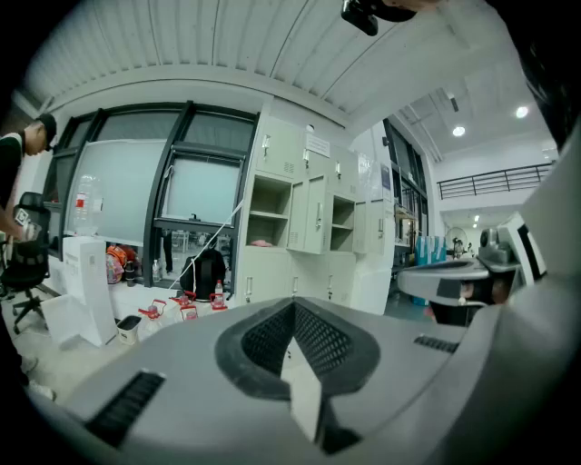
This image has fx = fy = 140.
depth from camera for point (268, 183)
87.6 cm

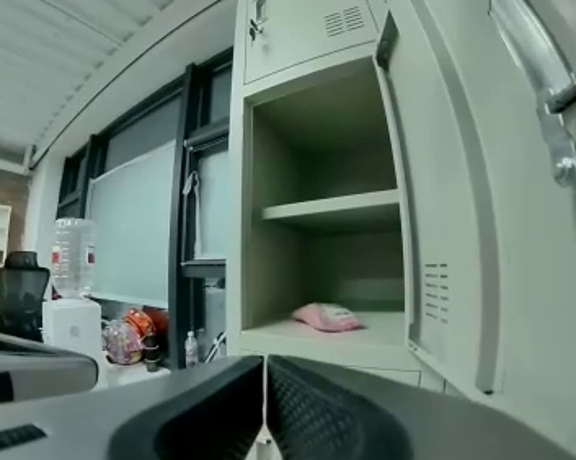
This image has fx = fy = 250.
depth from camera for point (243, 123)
42.4 cm

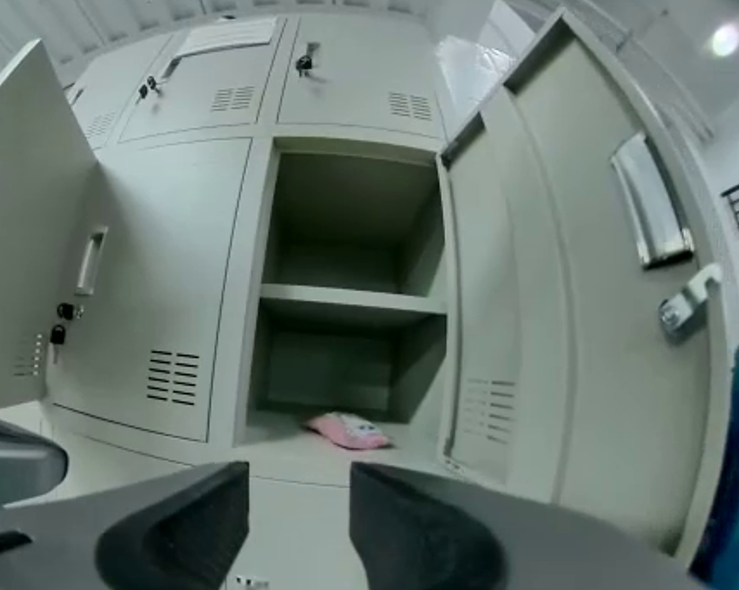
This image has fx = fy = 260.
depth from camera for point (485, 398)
25.6 cm

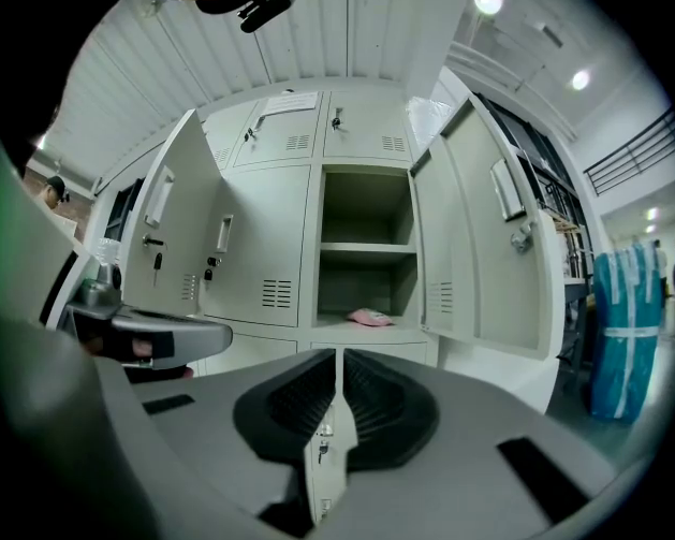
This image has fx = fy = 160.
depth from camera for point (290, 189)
38.5 cm

